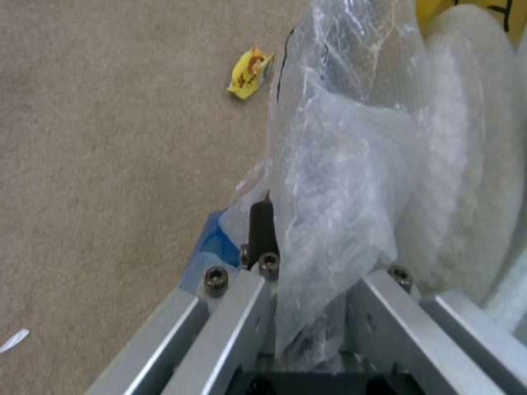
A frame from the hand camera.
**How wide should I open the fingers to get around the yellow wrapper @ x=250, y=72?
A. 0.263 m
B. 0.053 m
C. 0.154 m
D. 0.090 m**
B

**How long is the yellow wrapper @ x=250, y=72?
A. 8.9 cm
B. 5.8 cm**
A

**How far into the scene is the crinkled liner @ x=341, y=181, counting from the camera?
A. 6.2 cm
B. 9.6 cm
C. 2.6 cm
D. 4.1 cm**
B

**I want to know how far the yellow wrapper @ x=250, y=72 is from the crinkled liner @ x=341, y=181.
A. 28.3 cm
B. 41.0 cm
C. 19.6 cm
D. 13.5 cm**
B

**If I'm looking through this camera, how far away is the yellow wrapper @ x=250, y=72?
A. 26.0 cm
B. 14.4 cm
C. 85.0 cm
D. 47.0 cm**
D

